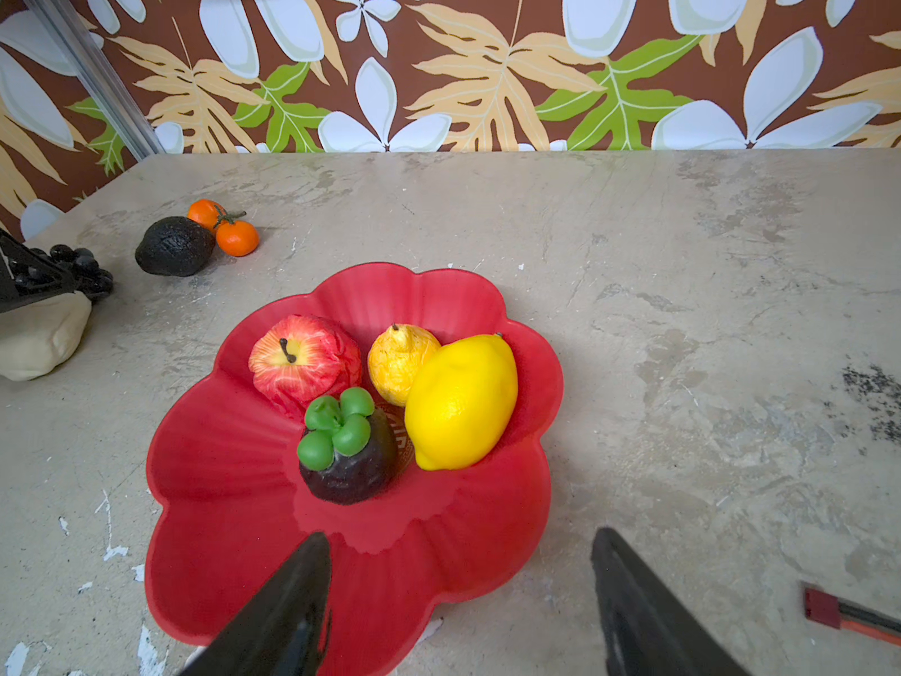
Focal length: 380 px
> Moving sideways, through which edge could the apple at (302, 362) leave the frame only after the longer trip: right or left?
right
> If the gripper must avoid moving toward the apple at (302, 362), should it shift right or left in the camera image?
right
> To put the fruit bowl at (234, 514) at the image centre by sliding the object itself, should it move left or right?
right
